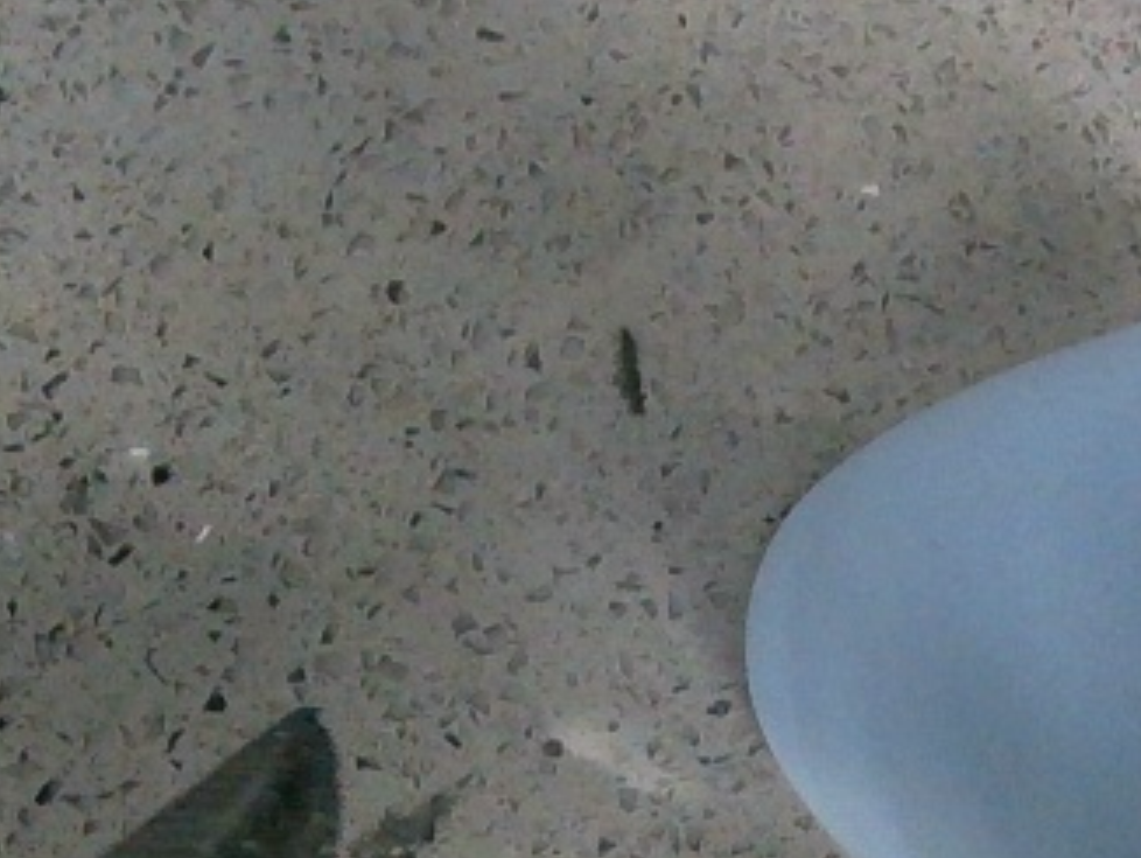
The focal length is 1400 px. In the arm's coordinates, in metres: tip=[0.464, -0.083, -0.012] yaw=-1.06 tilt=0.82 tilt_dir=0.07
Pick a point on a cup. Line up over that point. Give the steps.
Cup: pixel (1139, 705)
Going straight down, the gripper lands at: (890, 767)
Error right in the picture ≈ 0.005 m
Error up in the picture ≈ 0.003 m
Picture right, in the arm's axes = (cos(yaw), sin(yaw)) = (cos(-1.06), sin(-1.06)) = (0.489, -0.872)
Picture up, in the arm's axes = (-sin(yaw), cos(yaw)) = (0.872, 0.489)
Move = error right * picture right + error up * picture up = 0.005 * (0.489, -0.872) + 0.003 * (0.872, 0.489) = (0.005, -0.003) m
New position = tip + move = (0.464, -0.083) + (0.005, -0.003) = (0.469, -0.086) m
Distance to move = sqrt(0.005^2 + (-0.003)^2) = 0.006 m
Lined up to begin with (within 0.02 m)? 0.006 < 0.02, so yes
